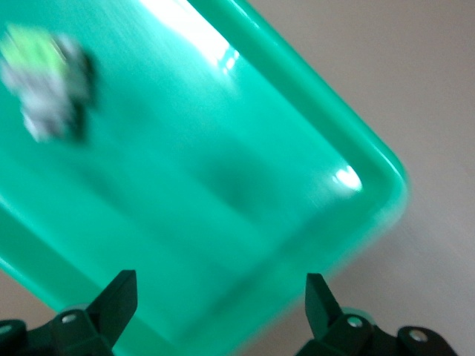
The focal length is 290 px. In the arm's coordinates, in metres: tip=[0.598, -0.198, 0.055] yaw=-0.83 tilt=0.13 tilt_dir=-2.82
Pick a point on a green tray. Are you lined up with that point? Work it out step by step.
Green tray: pixel (223, 177)
Going straight down, the gripper lands at: (230, 245)
Gap right in the picture ≈ -0.003 m
Gap up in the picture ≈ 0.054 m
Picture right, in the arm's axes = (cos(yaw), sin(yaw)) = (cos(-0.83), sin(-0.83)) = (0.675, -0.738)
Picture up, in the arm's axes = (-sin(yaw), cos(yaw)) = (0.738, 0.675)
Move = gap right · picture right + gap up · picture up = -0.003 · (0.675, -0.738) + 0.054 · (0.738, 0.675) = (0.038, 0.039) m
Target = tip + move = (0.598, -0.198) + (0.038, 0.039) = (0.636, -0.159) m
Length of the move = √(0.038² + 0.039²) = 0.054 m
Lined up (within 0.02 m)? 0.054 ≥ 0.02, so no
